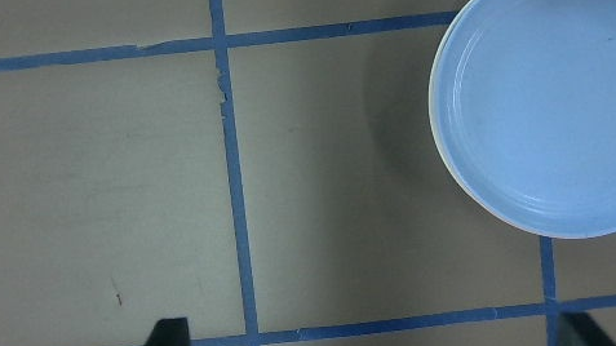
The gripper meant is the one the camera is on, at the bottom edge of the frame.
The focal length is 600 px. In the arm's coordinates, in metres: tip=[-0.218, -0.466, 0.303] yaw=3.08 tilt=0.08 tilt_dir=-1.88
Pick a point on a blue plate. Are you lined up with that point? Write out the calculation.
Blue plate: at (572, 93)
Where the gripper would land: (334, 172)
Error right in the image ≈ 0.187 m
Error up in the image ≈ 0.058 m
Image right, in the arm's axes = (cos(yaw), sin(yaw)) = (cos(3.08), sin(3.08)) = (-0.998, 0.062)
Image up, in the arm's axes = (-sin(yaw), cos(yaw)) = (-0.062, -0.998)
Move = error right × image right + error up × image up = 0.187 × (-0.998, 0.062) + 0.058 × (-0.062, -0.998) = (-0.190, -0.046) m
Goal = tip + move = (-0.218, -0.466) + (-0.190, -0.046) = (-0.408, -0.512) m
Distance to move = √((-0.190)² + (-0.046)²) = 0.195 m
Lined up (within 0.02 m)? 0.195 ≥ 0.02, so no
